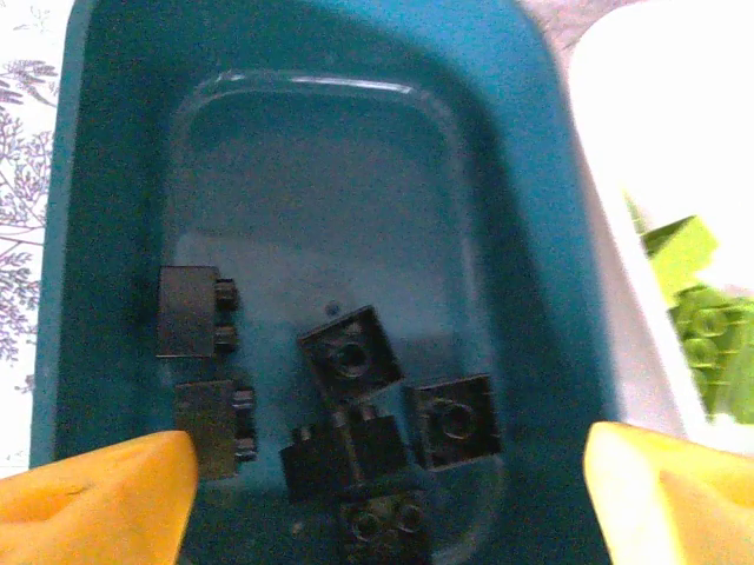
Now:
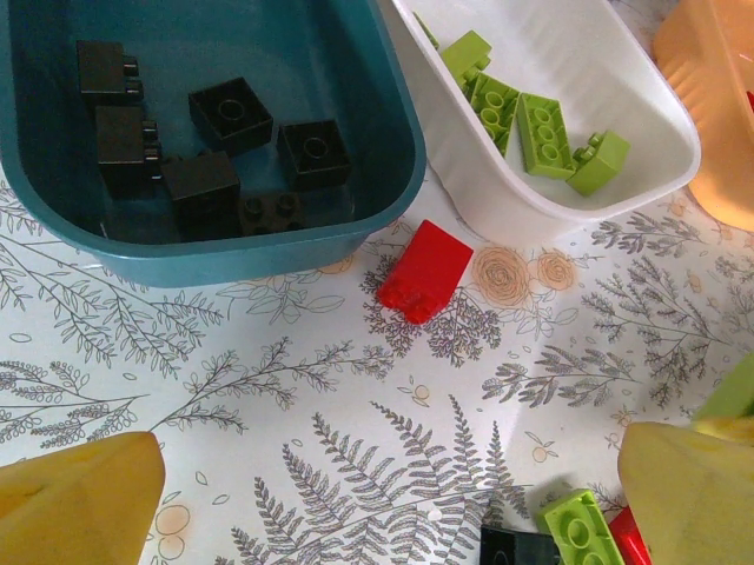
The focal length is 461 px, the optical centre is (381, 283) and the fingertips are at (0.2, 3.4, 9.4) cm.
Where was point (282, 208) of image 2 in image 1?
[403, 532]
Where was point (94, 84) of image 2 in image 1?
[176, 342]
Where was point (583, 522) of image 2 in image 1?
out of view
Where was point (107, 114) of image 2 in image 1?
[191, 395]
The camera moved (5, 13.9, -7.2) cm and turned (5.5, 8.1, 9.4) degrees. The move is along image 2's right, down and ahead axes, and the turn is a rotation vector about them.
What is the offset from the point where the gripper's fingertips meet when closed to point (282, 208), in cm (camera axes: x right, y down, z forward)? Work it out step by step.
Match in image 1: (403, 532)
Lens distortion: small
Without the rotation = (403, 532) rotated by (-5.5, -8.1, -9.4) degrees = (384, 589)
Shift in y = 589 - 208 = 381 px
Pixels from centre = 589 - 283 = 306 px
Depth = (focal length * move down - pixels from centre * move ahead) / shift = (461 * 13.9 - 306 * (-7.2)) / 381 = (6407.9 - (-2203.2)) / 381 = 8611.1 / 381 = 22.6 cm
Right of the camera = (x - centre x) * depth / focal length = (282 - 381) * 22.6 / 461 = -4.9 cm
Down from the camera = (y - centre y) * depth / focal length = (208 - 283) * 22.6 / 461 = -3.7 cm
Offset = (right, down, depth) - fingertips = (-4.9, -3.7, 22.6) - (0.2, 3.4, 9.4) = (-5.1, -7.1, 13.2) cm
Would the fingertips close on that exact spot? no
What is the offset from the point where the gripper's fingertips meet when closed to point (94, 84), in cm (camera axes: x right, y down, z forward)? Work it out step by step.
Match in image 1: (176, 342)
Lens distortion: small
Without the rotation = (176, 342) rotated by (-5.5, -8.1, -9.4) degrees = (105, 436)
Shift in y = 436 - 84 = 352 px
Pixels from centre = 436 - 283 = 153 px
Depth = (focal length * move down - pixels from centre * move ahead) / shift = (461 * 13.9 - 153 * (-7.2)) / 352 = (6407.9 - (-1101.6)) / 352 = 7509.5 / 352 = 21.3 cm
Right of the camera ~ -13.4 cm
Down from the camera ~ -9.3 cm
Offset = (right, down, depth) - fingertips = (-13.4, -9.3, 21.3) - (0.2, 3.4, 9.4) = (-13.6, -12.7, 11.9) cm
Would the fingertips close on that exact spot? no
